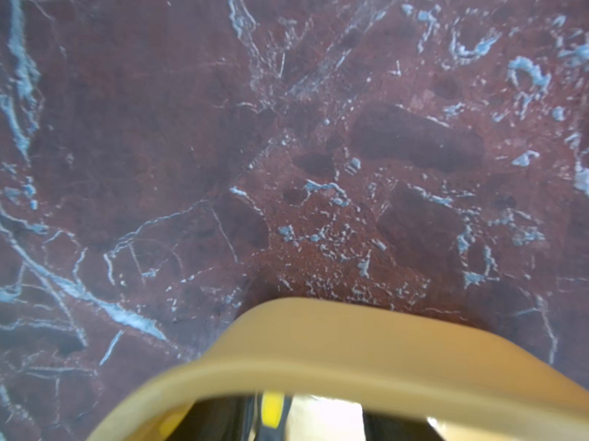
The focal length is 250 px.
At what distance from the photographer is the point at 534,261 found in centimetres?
9.9

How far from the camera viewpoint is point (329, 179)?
10.6cm

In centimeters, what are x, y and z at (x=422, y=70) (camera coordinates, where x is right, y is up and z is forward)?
(5.2, 5.7, 9.8)

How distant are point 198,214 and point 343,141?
7.1 centimetres

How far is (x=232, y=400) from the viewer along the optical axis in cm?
7.6

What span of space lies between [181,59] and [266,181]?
62 millimetres

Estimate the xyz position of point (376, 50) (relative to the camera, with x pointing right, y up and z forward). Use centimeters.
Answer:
(3.3, 6.5, 9.9)

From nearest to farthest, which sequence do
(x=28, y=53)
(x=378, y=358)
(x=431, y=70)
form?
(x=378, y=358), (x=431, y=70), (x=28, y=53)

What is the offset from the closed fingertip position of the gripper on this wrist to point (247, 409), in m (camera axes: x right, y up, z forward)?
(-0.022, -0.021, 0.005)

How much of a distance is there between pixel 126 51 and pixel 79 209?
7.2 cm

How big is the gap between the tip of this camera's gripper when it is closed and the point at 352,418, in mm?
42

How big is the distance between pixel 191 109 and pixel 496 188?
13.3cm

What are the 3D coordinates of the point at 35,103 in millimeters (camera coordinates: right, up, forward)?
(-121, 52, 120)

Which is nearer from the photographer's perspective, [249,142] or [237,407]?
[237,407]

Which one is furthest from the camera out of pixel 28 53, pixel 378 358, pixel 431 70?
pixel 28 53

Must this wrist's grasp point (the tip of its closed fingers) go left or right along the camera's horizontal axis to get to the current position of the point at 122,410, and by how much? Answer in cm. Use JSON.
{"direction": "left", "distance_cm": 3.8}

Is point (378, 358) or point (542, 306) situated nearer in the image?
point (378, 358)

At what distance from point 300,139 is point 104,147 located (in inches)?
3.59

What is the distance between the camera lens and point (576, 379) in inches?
3.99

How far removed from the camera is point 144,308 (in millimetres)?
123

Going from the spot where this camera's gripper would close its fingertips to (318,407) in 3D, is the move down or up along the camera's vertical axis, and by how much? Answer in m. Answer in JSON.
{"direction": "down", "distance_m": 0.029}

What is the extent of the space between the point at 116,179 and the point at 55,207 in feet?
0.116

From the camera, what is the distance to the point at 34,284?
0.423 ft

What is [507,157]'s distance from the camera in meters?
0.097

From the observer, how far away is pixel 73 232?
124 mm

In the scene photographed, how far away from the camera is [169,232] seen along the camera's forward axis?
0.118 meters
